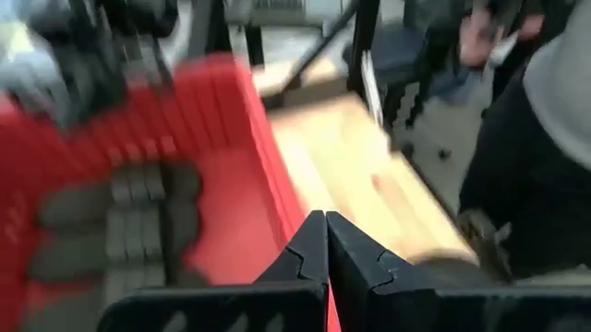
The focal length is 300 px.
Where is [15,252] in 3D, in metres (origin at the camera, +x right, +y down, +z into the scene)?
(-0.429, 0.127, 0.449)

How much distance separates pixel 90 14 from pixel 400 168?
552 millimetres

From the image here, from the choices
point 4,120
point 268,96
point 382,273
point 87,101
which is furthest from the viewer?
point 268,96

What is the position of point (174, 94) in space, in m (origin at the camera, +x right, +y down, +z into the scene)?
(-0.208, -0.125, 0.500)

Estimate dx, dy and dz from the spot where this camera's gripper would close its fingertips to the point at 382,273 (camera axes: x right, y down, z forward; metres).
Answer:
(0.008, 0.003, -0.047)

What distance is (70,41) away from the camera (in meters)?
0.326

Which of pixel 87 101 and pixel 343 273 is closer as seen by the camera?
pixel 343 273

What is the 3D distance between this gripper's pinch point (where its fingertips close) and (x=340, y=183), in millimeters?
487

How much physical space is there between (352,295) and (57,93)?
1.227ft

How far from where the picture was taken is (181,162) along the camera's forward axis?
0.577 meters

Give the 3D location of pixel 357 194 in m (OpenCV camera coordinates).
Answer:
(0.116, 0.049, 0.577)

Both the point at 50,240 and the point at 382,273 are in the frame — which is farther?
the point at 50,240

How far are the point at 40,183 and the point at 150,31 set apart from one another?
34.2cm

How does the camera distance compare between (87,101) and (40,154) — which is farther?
(40,154)

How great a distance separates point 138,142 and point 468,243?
0.611m

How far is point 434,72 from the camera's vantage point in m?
0.816

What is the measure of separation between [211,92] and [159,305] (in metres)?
0.524

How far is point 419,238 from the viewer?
0.518 meters

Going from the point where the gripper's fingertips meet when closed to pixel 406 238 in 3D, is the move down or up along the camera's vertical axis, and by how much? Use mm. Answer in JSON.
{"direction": "down", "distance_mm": 102}

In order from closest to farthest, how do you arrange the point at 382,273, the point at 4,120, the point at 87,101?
the point at 382,273
the point at 87,101
the point at 4,120

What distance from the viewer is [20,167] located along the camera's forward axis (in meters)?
0.486

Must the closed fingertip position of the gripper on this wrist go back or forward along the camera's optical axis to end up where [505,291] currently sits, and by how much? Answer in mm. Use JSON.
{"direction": "back", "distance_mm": 74}

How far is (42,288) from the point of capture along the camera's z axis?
455 mm

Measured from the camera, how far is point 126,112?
0.496m

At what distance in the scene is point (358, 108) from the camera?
73.1 centimetres

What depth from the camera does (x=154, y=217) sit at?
1.592 feet

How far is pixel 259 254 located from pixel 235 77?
29.7 centimetres
